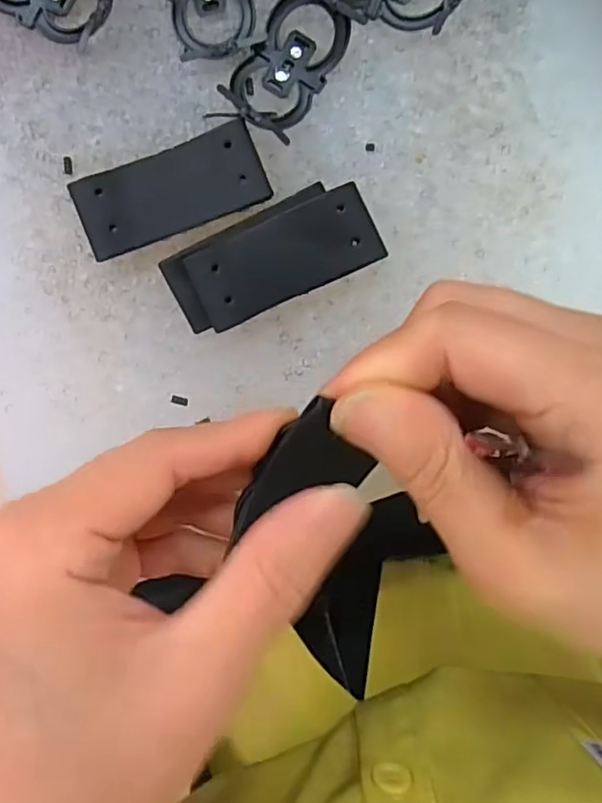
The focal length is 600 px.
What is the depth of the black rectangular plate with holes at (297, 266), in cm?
19.4
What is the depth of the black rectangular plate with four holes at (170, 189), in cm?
19.6
